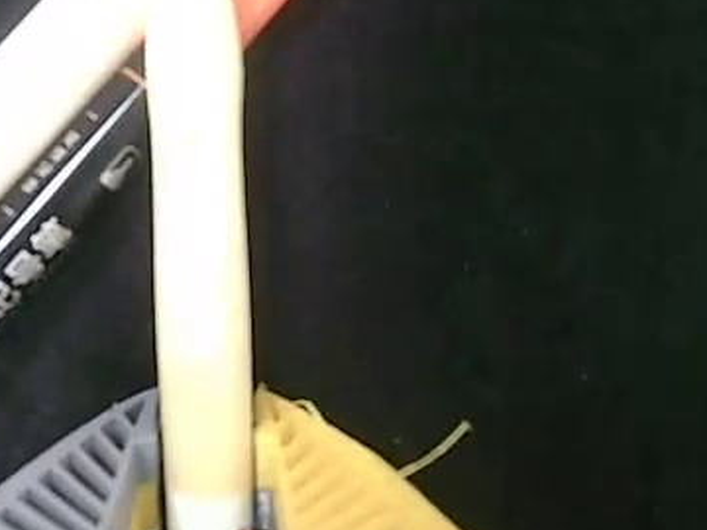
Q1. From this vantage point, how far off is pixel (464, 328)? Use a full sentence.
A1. Pixel (464, 328) appears at a camera distance of 135mm.

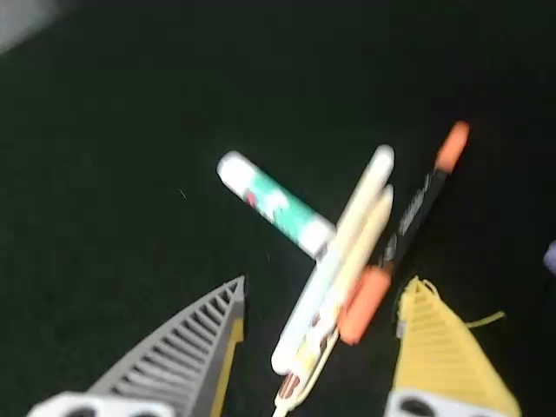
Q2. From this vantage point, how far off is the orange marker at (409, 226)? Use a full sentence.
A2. The orange marker at (409, 226) appears at a camera distance of 227mm.

